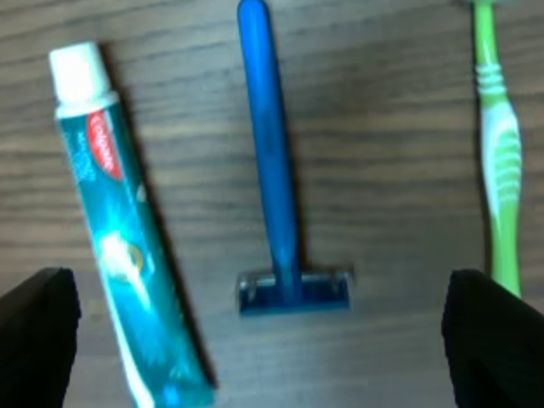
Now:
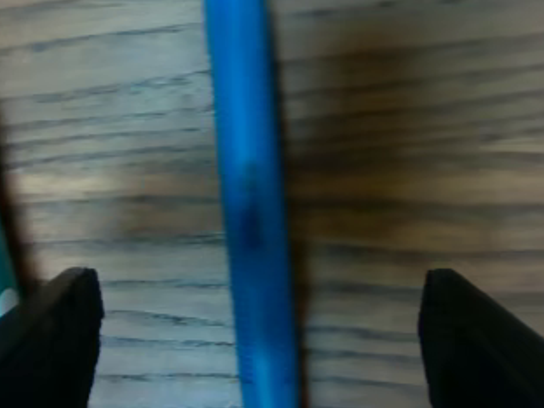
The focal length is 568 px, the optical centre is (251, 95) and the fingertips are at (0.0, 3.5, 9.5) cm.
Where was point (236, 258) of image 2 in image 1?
[261, 161]
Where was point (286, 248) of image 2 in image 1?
[287, 157]
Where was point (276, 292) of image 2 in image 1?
[282, 178]
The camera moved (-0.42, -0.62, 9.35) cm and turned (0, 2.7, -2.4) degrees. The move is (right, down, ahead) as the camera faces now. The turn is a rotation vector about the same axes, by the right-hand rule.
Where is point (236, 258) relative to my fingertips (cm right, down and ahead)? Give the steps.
Match in image 1: (261, 161)
Lens distortion: small
With the camera's turn undone = (261, 161) rotated by (0, -2.7, 2.4) degrees = (231, 161)
Parallax in y = 161 − 258 = -97 px
Pixels from centre = 161 − 95 = 66 px
Depth = (focal length × move down − pixels from centre × move ahead) ÷ parallax = (568 × (-0.62) − 66 × 9.35) ÷ (-97) = (-352.16 − 617.1) ÷ (-97) = -969.26 ÷ (-97) = 10.0 cm
Right of the camera = (x − centre x) × depth ÷ focal length = (236 − 251) × 10.0 ÷ 568 = -0.3 cm
Down from the camera = (y − centre y) × depth ÷ focal length = (258 − 95) × 10.0 ÷ 568 = 2.9 cm
From the fingertips = (right, down, depth) − fingertips = (-0.3, 2.9, 10.0) − (0.0, 3.5, 9.5) = (-0.3, -0.6, 0.5) cm
If I closed now, would that point be between the fingertips? maybe
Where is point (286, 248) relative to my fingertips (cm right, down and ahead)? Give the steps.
Match in image 1: (287, 157)
Lens distortion: small
With the camera's turn undone = (287, 157) rotated by (0, -2.7, 2.4) degrees = (258, 158)
Parallax in y = 158 − 248 = -90 px
Pixels from centre = 158 − 95 = 63 px
Depth = (focal length × move down − pixels from centre × move ahead) ÷ parallax = (568 × (-0.62) − 63 × 9.35) ÷ (-90) = (-352.16 − 589.05) ÷ (-90) = -941.21 ÷ (-90) = 10.5 cm
Right of the camera = (x − centre x) × depth ÷ focal length = (286 − 251) × 10.5 ÷ 568 = 0.6 cm
Down from the camera = (y − centre y) × depth ÷ focal length = (248 − 95) × 10.5 ÷ 568 = 2.8 cm
From the fingertips = (right, down, depth) − fingertips = (0.6, 2.8, 10.5) − (0.0, 3.5, 9.5) = (0.6, -0.7, 1.0) cm
If I closed now, would that point be between the fingertips? maybe
